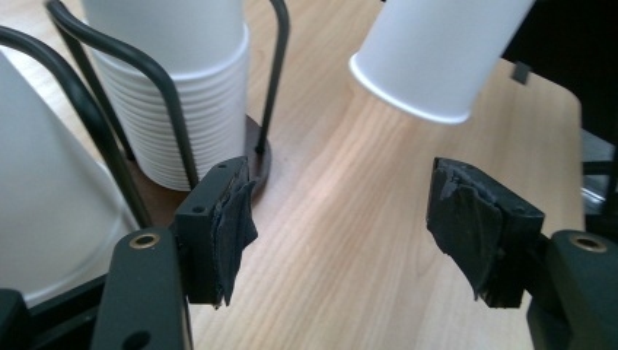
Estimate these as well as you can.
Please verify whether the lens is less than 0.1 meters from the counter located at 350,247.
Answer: no
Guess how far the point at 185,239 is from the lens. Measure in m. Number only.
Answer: 0.071
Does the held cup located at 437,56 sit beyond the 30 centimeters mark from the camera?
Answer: no
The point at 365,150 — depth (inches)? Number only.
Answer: 11.3
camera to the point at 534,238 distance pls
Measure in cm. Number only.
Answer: 7.0
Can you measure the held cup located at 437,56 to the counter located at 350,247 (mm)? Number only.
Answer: 139
